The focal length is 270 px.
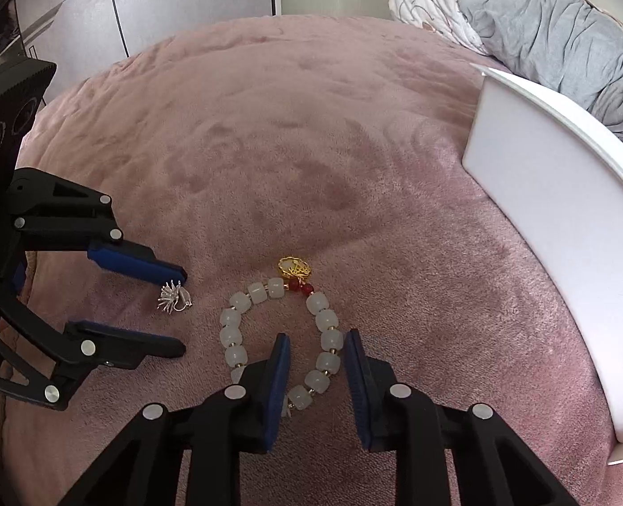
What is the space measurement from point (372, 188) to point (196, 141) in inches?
6.50

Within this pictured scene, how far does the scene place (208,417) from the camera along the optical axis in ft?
0.203

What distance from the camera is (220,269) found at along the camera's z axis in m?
0.150

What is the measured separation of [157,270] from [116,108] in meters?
0.347

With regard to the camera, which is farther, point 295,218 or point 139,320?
point 295,218

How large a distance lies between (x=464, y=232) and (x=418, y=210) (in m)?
0.035

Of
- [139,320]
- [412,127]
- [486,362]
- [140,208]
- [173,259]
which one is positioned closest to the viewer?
[486,362]

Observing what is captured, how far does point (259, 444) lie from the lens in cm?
6.3

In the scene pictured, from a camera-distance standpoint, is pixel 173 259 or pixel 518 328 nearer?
pixel 518 328

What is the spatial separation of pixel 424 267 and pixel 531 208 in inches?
4.04

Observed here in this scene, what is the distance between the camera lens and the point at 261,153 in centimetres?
20.9

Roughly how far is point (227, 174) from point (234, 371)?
0.144m

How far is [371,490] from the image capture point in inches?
3.10

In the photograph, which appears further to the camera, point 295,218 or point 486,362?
point 295,218

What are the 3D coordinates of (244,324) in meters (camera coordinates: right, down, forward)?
(-0.033, 0.034, 0.127)

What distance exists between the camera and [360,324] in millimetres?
125

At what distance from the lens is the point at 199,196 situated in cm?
18.2

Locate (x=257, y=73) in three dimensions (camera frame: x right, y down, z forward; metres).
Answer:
(-0.076, -0.251, 0.316)

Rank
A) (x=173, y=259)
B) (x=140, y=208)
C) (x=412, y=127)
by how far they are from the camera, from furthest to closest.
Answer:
(x=412, y=127)
(x=140, y=208)
(x=173, y=259)

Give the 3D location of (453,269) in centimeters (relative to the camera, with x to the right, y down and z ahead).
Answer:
(8.2, 0.9, 14.3)

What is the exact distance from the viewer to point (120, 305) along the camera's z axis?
5.40 inches

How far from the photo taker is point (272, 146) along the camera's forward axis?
215 mm

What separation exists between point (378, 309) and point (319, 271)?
1.49 inches
